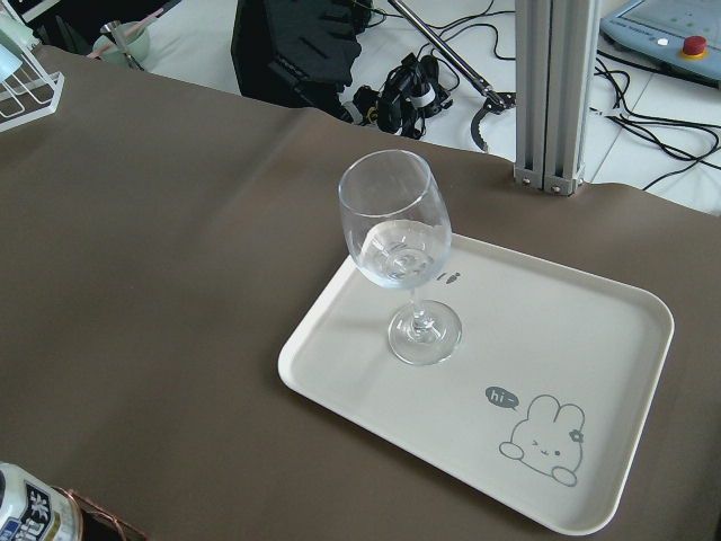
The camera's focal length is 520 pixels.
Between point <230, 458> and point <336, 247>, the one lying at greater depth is point <336, 247>.
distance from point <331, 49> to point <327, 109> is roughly 10.1 centimetres
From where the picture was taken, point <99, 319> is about 60.8 centimetres away.
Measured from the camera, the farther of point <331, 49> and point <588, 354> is point <331, 49>.
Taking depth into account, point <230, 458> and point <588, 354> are 32.7 centimetres apart.
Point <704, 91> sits 75.2 centimetres from the camera.
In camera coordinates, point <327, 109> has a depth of 84.1 centimetres.
